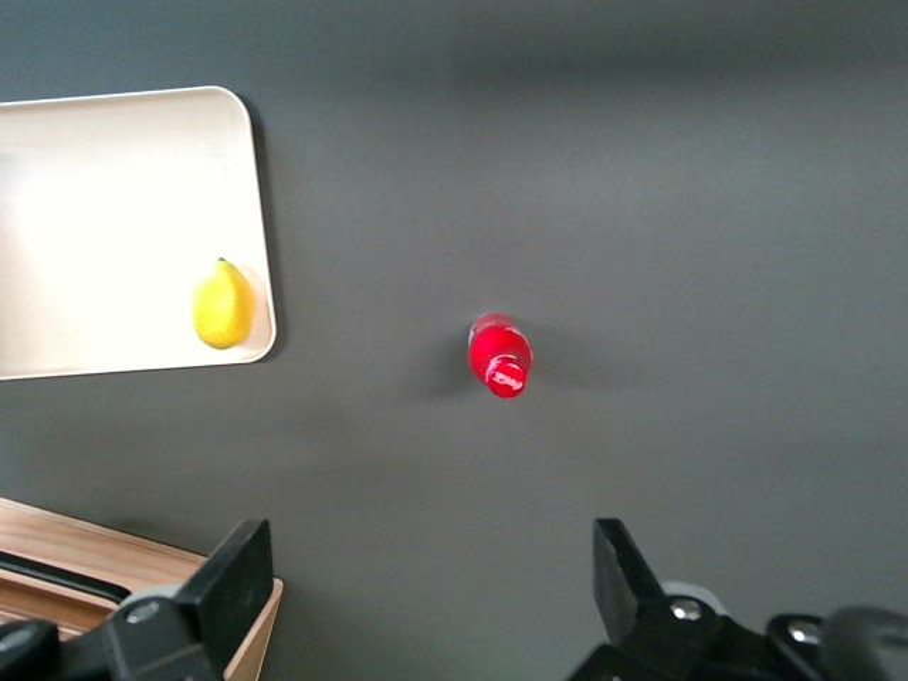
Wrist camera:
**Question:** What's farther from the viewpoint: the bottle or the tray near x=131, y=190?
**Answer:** The tray sits farther back.

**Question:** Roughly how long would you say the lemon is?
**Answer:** Around 8.2 cm long.

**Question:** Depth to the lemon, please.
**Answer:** The lemon sits about 50.2 cm away.

